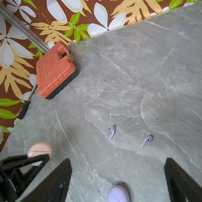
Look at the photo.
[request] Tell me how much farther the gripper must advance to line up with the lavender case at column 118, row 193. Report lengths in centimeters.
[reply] 6.8 centimeters
